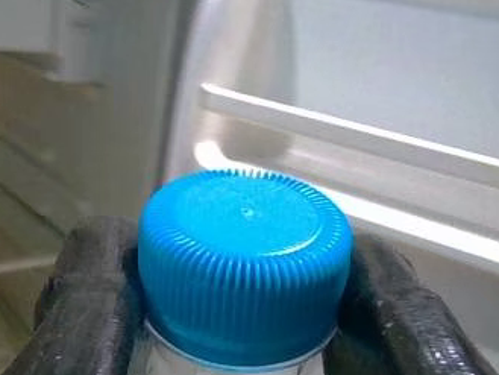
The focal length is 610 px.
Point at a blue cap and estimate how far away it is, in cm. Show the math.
Location: (241, 264)
Endpoints: (137, 258), (345, 279)
Size in the image = √((345 − 137)² + (279 − 258)²) = 209 px
True size ≈ 2.8 cm
Depth = focal length × true size / size in the image = 610 × 2.8 / 209 = 8.2 cm
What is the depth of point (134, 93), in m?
0.523
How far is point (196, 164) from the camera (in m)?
0.391
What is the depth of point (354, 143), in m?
0.339
